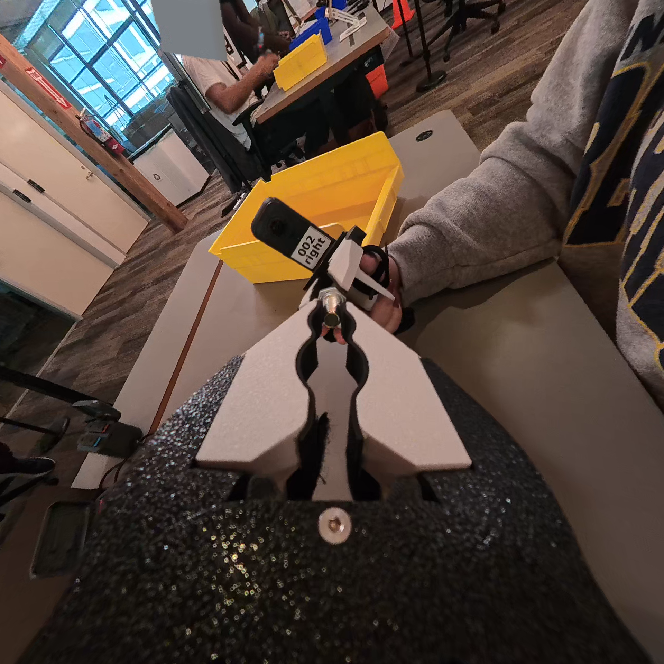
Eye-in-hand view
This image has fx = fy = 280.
Guess how far the point at (121, 6) is from the lens. Give it in centimeters.
=> Approx. 364 cm
Is the point at (373, 270) nearer to the point the photo was taken from than the point at (95, 148)? (yes/no)
=> Yes
Taking the point at (538, 167) as the reference, how far behind it is the point at (318, 109) in depth, in centimeters?
=> Approx. 150 cm
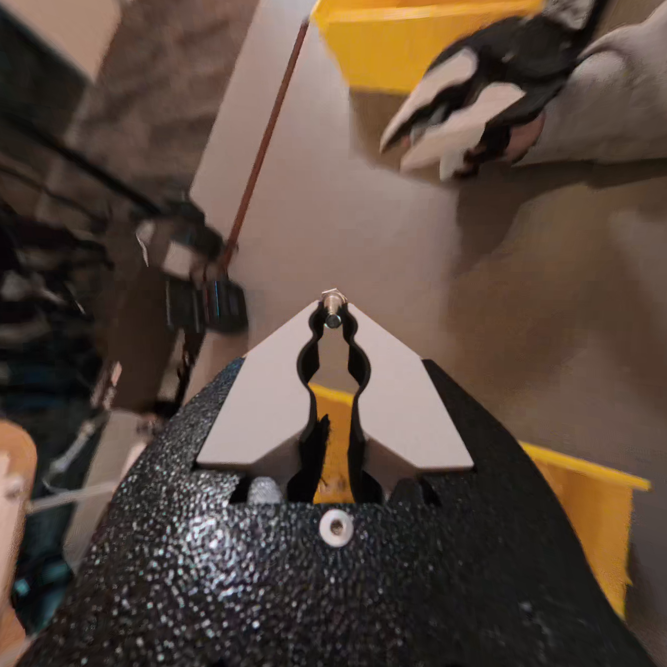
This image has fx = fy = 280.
Guess how far the point at (517, 229) is from the lens. Give it in centimeters.
=> Approx. 30 cm
Is the point at (83, 19) nearer to the point the photo was taken from than the point at (393, 44)? (yes/no)
=> No
Taking the point at (285, 342) as the reference, how far behind it is the point at (484, 118) in depth, in centimeters?
=> Approx. 11 cm
